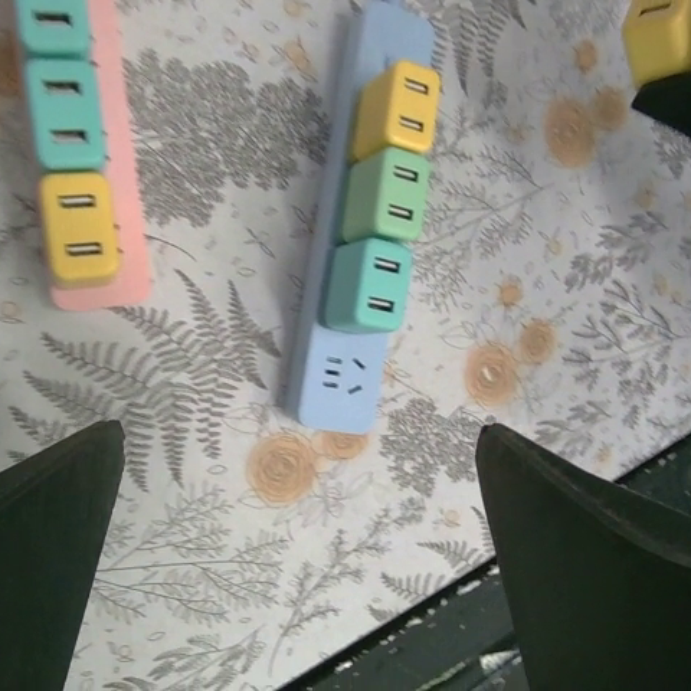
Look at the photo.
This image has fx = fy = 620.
After a 180-degree roll of the camera about its lens axis, is the pink power strip pictured to the right or left of the teal plug seen at (372, 262)?

right

If I'm facing the camera, should I look to my left or right of the teal plug seen at (372, 262) to find the pink power strip?

right

Is the horizontal gap from the yellow plug seen at (75, 193) to the right edge bigger than half the image width?

yes

